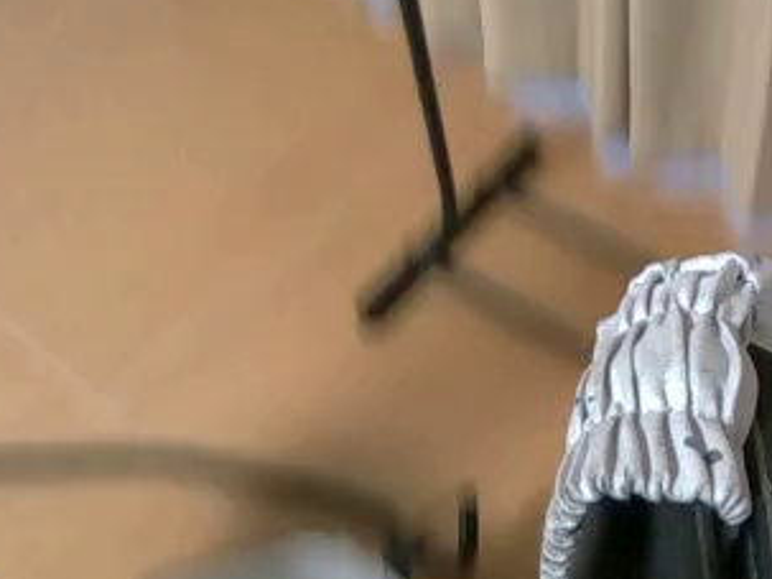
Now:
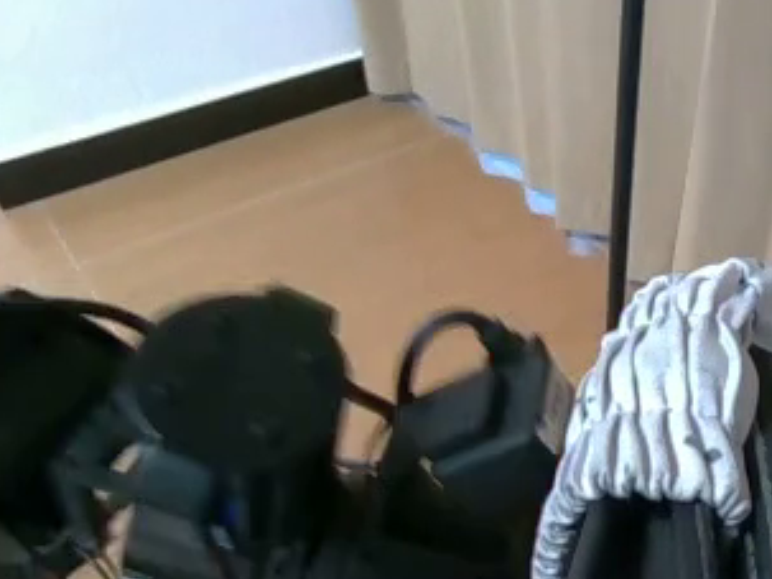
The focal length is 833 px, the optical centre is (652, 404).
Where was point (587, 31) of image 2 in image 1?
out of view
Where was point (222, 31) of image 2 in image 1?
out of view
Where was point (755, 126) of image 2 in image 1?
out of view
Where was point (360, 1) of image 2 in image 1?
out of view
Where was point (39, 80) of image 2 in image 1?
out of view
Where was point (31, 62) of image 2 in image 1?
out of view
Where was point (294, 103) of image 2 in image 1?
out of view
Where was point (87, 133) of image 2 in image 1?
out of view
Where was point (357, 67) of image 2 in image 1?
out of view
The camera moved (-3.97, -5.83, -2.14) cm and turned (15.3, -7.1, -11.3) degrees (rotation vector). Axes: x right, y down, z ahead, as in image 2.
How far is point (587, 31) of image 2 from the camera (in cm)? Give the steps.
In image 1: out of view, so can't triangulate
Depth ≈ 122.2 cm
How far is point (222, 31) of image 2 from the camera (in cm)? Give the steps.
In image 1: out of view, so can't triangulate
Depth ≈ 171.3 cm
